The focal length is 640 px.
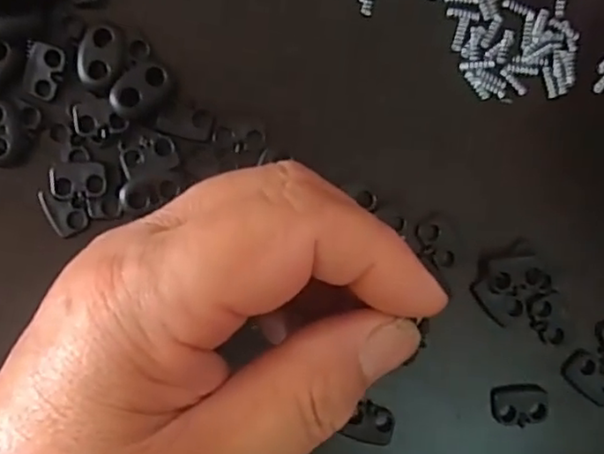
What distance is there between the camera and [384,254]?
135 millimetres

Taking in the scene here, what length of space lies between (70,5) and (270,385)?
143mm

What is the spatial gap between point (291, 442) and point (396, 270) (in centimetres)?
4.2

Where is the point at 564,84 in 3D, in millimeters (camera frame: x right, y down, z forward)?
(87, -48, 225)

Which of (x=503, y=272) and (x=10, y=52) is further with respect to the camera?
(x=503, y=272)

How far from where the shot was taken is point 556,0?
0.736ft

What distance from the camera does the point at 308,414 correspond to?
136 mm

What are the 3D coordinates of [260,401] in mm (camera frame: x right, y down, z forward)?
(-9, 36, 134)

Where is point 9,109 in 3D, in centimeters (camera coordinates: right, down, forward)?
(-9.5, -3.8, 19.6)

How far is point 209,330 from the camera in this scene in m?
0.123

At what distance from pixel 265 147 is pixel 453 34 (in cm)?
7.4

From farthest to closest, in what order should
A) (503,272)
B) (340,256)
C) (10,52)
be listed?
1. (503,272)
2. (10,52)
3. (340,256)

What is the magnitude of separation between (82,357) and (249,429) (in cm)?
3.8

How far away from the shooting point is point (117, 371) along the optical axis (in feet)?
0.391

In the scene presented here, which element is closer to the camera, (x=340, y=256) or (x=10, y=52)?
(x=340, y=256)

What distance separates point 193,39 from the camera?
21.0 centimetres

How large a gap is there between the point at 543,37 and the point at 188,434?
0.176 m

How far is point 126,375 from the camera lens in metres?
0.120

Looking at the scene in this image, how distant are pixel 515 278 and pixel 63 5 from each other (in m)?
0.175

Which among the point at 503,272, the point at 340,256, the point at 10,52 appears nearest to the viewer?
the point at 340,256

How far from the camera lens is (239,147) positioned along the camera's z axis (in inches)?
8.33

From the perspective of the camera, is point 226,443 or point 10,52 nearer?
point 226,443

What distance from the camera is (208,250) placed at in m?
0.122
